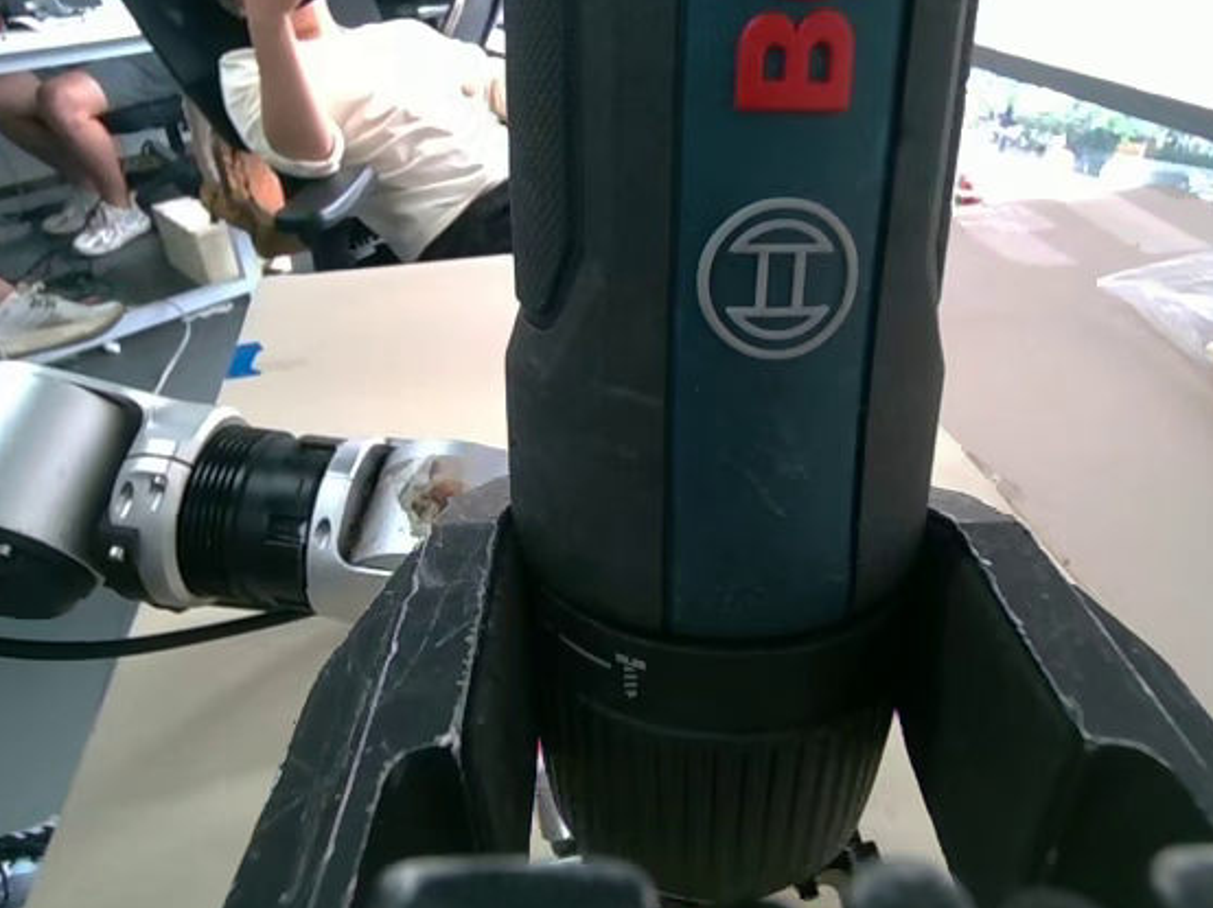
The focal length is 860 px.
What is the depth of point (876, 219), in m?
0.061
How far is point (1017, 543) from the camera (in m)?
0.073
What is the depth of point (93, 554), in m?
0.278
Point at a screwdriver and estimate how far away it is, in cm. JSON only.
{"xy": [723, 324], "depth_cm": 6.2}
